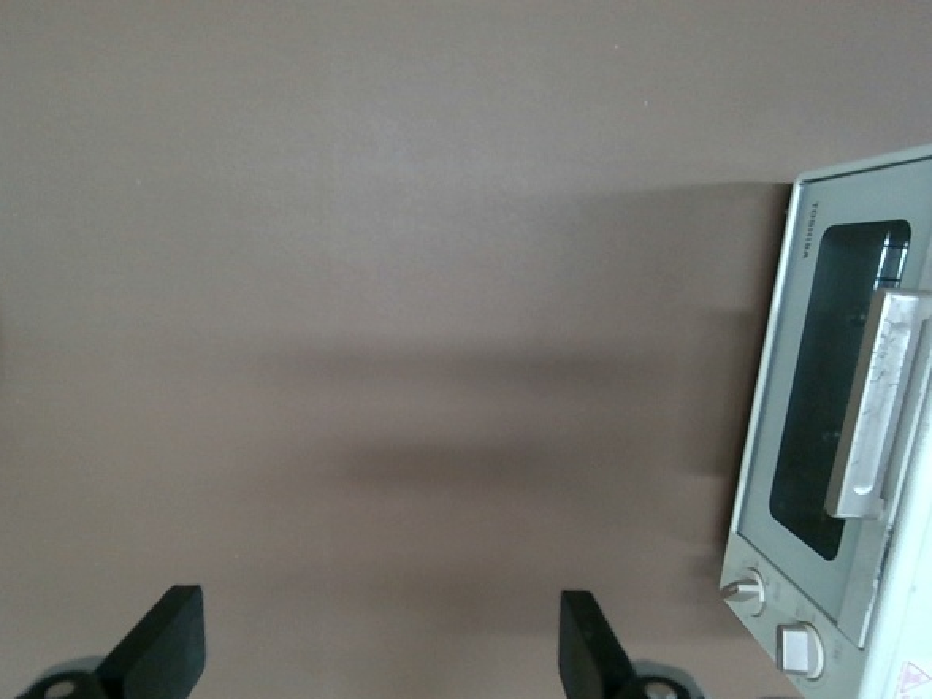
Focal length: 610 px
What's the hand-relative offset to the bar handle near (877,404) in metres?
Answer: 0.261 metres right; 0.016 metres up; 0.193 metres forward.
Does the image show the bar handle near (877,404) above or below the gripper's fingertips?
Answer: Above.
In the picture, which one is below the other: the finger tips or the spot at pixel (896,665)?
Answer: The spot at pixel (896,665).
